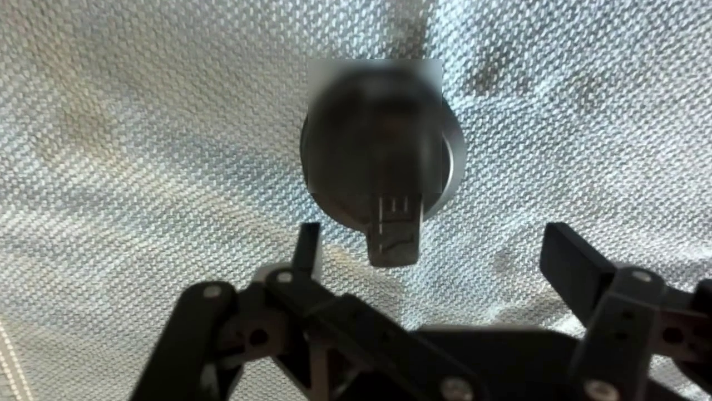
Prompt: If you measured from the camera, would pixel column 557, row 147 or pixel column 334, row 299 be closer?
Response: pixel column 334, row 299

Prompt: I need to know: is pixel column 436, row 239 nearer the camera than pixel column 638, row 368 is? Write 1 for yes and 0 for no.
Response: 0

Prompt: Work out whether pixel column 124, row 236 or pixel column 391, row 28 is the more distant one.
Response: pixel column 124, row 236

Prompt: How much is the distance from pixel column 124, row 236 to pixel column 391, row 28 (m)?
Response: 0.192

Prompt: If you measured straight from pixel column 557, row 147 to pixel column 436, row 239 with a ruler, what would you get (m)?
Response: 0.087

